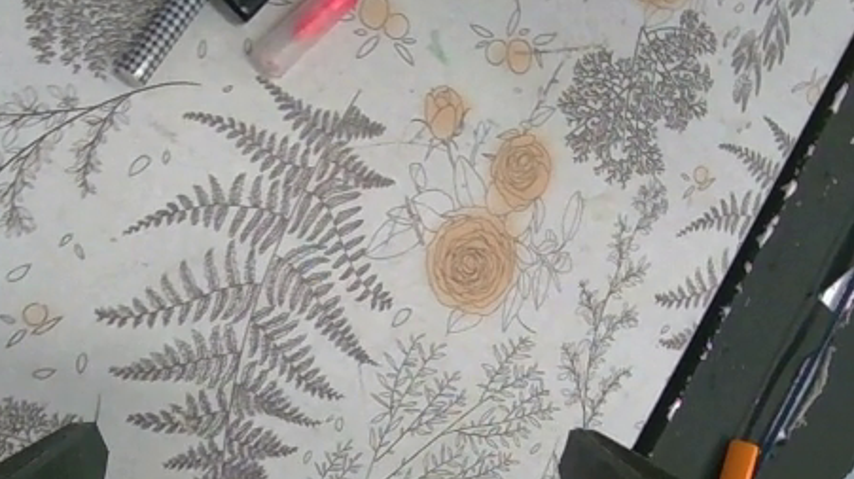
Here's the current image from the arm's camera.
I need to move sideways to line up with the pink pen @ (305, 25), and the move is 0.5 inches to the left.
